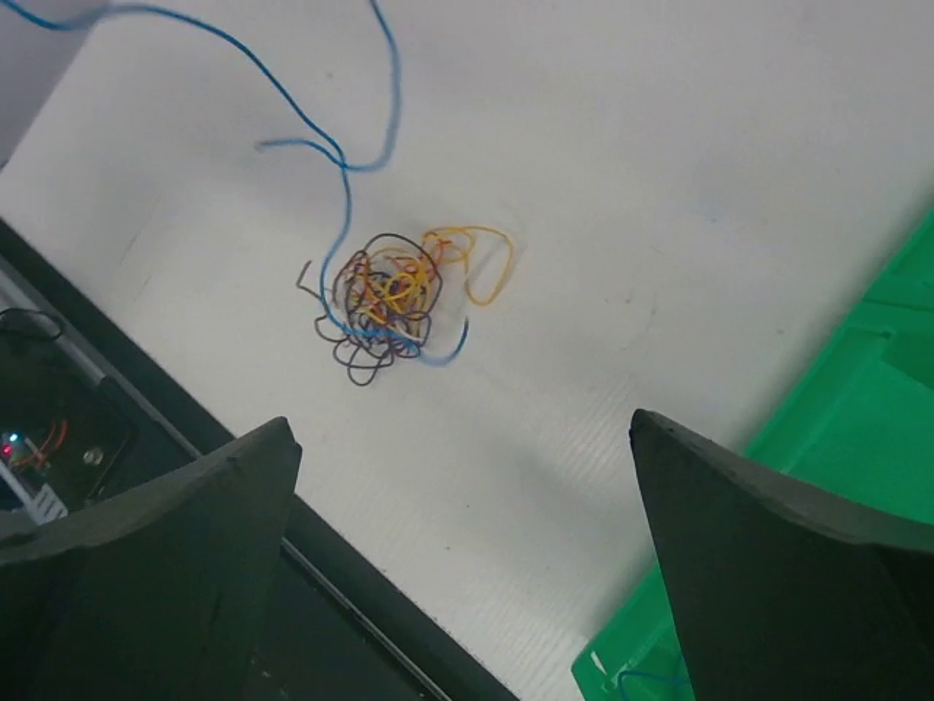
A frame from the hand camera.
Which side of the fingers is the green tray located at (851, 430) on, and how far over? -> Close to 20.5 centimeters right.
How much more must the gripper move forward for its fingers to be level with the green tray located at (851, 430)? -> Estimated 8.0 centimeters.
